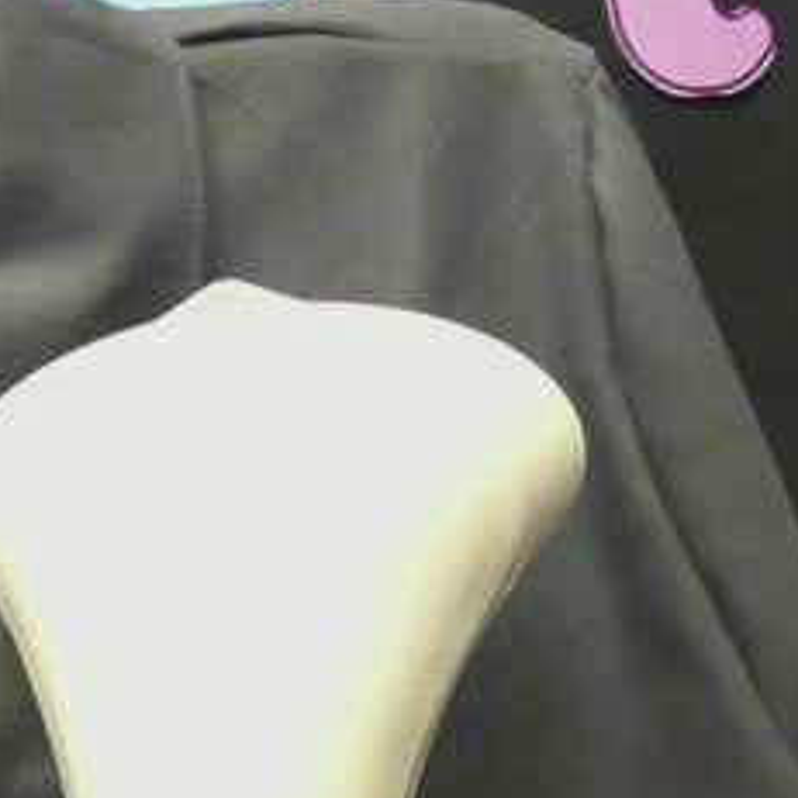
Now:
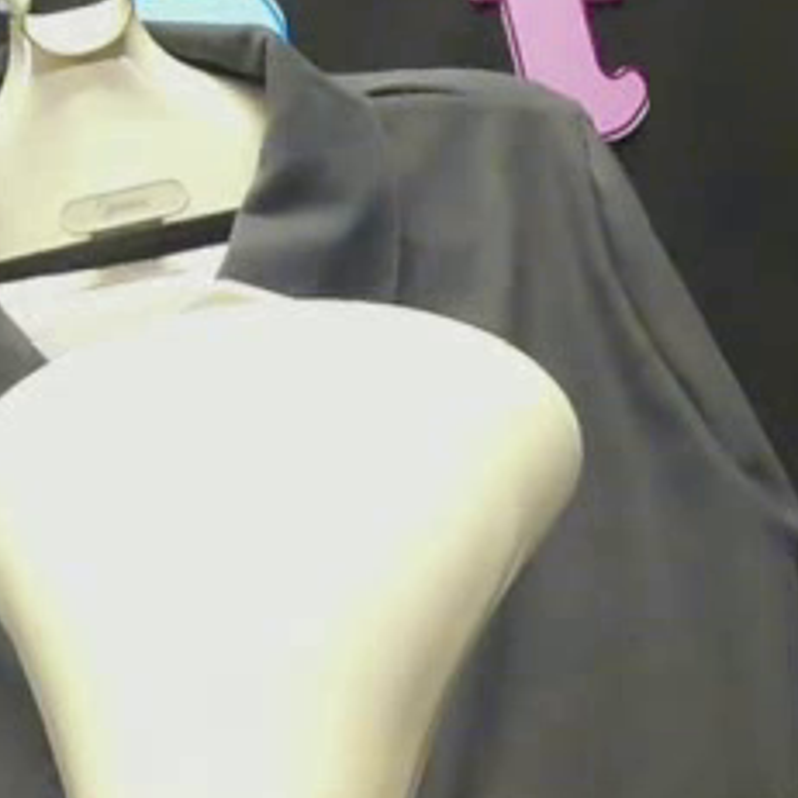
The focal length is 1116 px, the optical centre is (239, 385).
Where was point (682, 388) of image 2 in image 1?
[711, 586]
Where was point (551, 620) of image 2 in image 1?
out of view
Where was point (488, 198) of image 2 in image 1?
[383, 216]
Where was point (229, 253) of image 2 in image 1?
out of view
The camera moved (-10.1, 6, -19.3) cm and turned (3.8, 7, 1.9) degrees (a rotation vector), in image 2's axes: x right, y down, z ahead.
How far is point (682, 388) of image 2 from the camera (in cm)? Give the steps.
Same point in image 1: (711, 586)
Lens distortion: too large to triangulate
Depth ≈ 42.1 cm
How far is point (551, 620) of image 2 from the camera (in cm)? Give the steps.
Same point in image 1: out of view, so can't triangulate
Depth ≈ 41.0 cm
